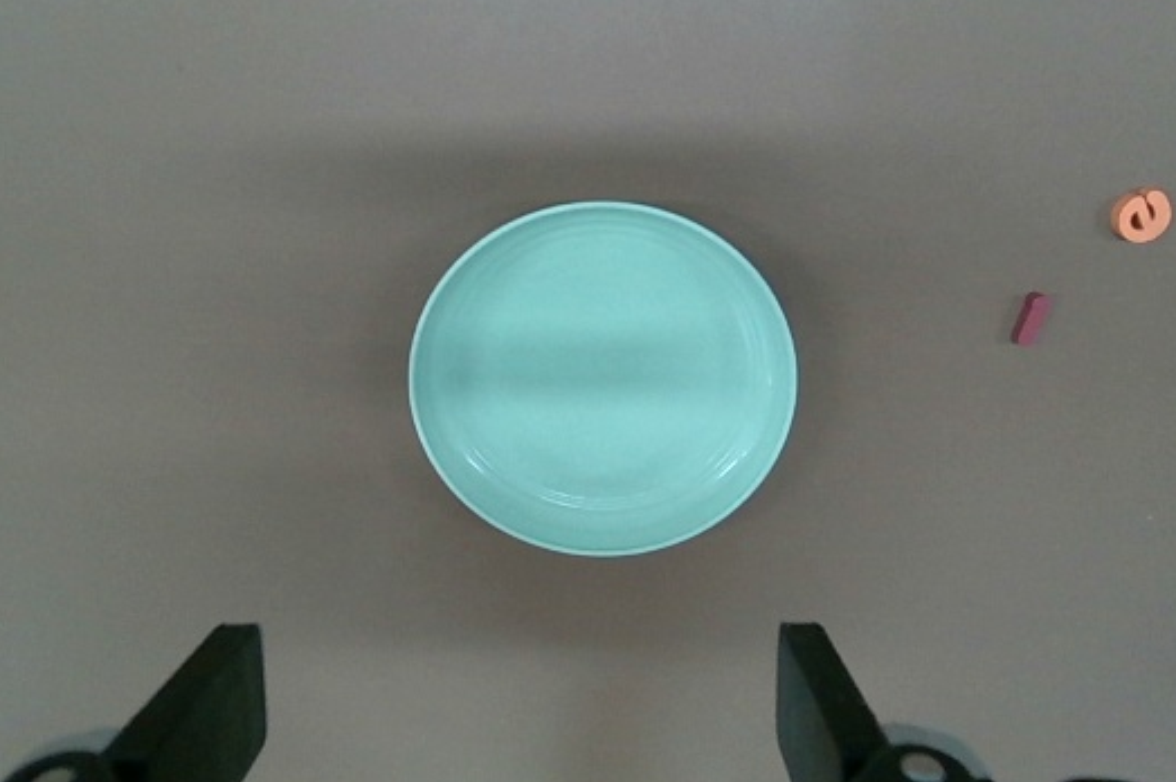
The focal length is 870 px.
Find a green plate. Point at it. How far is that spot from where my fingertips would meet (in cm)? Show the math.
Where the fingertips would meet: pixel (523, 642), depth ≈ 16.4 cm
Green plate: pixel (603, 353), depth ≈ 45.8 cm
Ahead = object depth − fingertip depth = 45.8 − 16.4 = 29.4 cm
Right of the fingertips ≈ 2.4 cm
Down from the fingertips ≈ -4.1 cm
Distance = √(ahead² + right² + down²) = √(29.4² + 2.4² + (-4.1)²) = 29.8 cm
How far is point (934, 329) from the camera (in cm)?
45.5
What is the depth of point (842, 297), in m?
0.451
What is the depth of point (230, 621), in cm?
52.8
